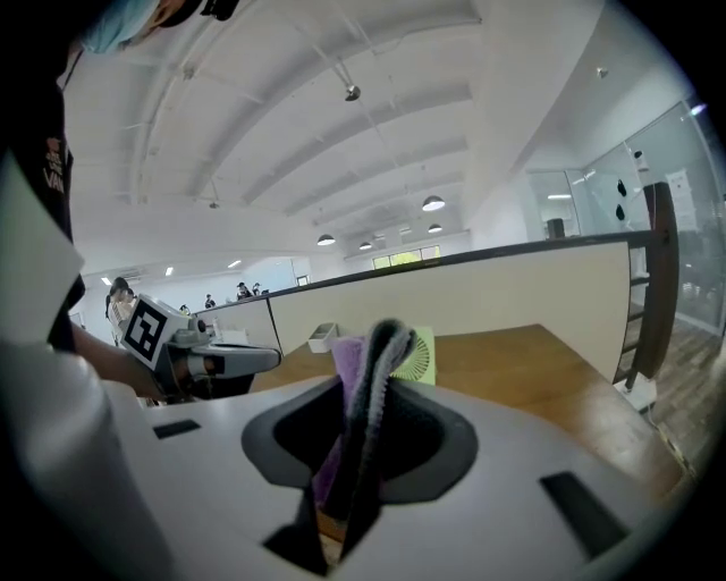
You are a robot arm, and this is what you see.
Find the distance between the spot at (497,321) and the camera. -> About 51.1 cm
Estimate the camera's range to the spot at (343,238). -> About 659.2 cm
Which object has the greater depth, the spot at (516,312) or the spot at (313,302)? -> The spot at (313,302)
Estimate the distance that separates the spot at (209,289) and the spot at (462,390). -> About 740.0 cm
